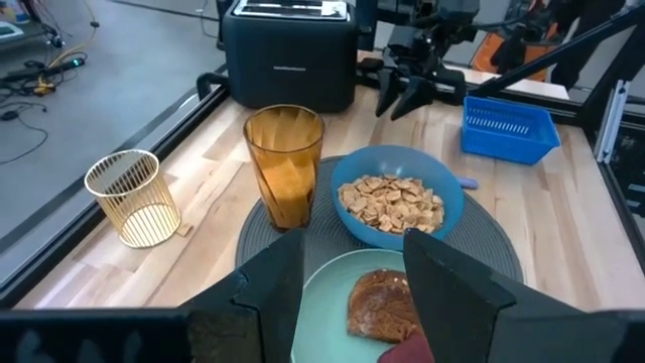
TCP to the amber tumbler @ (285, 126) along tool axis: 30.4 centimeters
the amber tumbler @ (285, 126) sideways correction: left 6.0 centimeters
planar end effector move to the plate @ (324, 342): left 1.2 centimeters, then down 21.9 centimeters
pre-approach gripper alignment for the toast slice @ (381, 313): right 5.0 centimeters, then down 19.7 centimeters
the plate ahead of fingertips along the gripper's pointing direction: 17.0 centimeters
